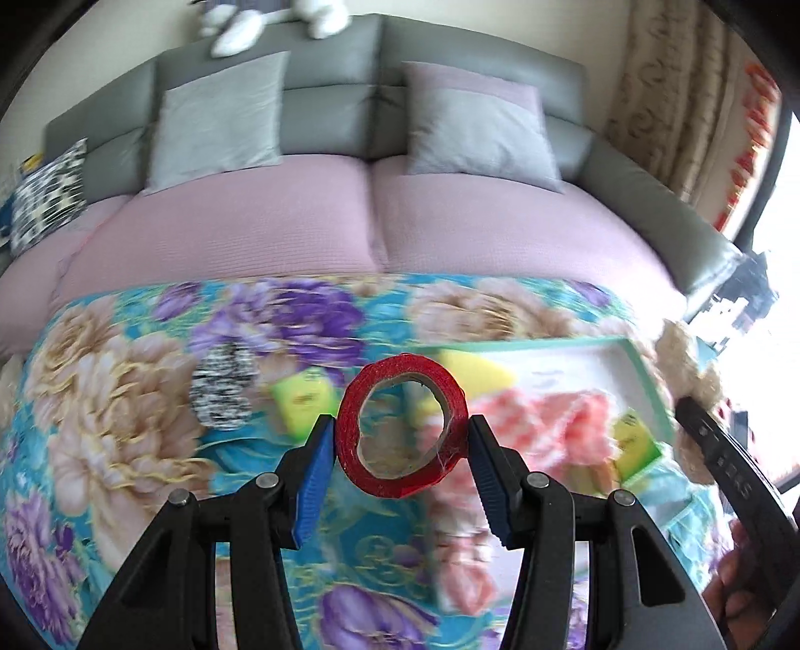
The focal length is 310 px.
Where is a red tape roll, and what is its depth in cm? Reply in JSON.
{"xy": [393, 371], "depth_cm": 12.0}
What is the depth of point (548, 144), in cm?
64.6
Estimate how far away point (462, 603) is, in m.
0.137
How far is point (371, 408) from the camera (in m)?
0.272
